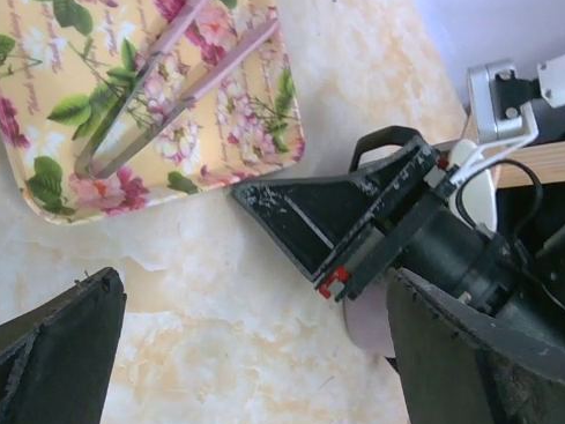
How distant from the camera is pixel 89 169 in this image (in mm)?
265

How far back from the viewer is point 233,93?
35.5 centimetres

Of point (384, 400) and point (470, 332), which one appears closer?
point (470, 332)

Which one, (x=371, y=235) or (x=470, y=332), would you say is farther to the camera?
(x=371, y=235)

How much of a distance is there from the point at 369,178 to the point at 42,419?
227mm

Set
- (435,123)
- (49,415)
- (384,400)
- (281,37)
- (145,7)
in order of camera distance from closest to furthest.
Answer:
(49,415) → (145,7) → (281,37) → (384,400) → (435,123)

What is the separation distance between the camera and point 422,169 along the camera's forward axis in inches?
10.79

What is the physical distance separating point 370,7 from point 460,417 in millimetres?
486

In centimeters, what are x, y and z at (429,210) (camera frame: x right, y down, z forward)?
(7.6, -0.1, 26.4)

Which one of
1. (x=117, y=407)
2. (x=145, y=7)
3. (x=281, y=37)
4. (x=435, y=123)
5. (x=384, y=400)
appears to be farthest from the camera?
(x=435, y=123)

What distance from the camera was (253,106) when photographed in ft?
1.210

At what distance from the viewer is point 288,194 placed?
1.015 ft

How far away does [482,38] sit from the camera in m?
0.610

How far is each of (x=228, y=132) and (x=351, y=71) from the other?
18.1 cm

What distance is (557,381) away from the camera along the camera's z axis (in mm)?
70

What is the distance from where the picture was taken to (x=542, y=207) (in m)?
0.617

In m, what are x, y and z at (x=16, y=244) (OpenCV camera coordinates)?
(-0.129, 0.016, 0.234)

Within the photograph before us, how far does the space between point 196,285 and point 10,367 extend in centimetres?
23.5

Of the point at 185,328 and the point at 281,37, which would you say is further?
the point at 281,37

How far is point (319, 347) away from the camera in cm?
39.6

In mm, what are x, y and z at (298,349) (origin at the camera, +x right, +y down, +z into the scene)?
(11, 104, 376)

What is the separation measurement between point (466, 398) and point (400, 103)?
0.477 metres

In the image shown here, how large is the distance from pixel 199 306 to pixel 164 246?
45 millimetres
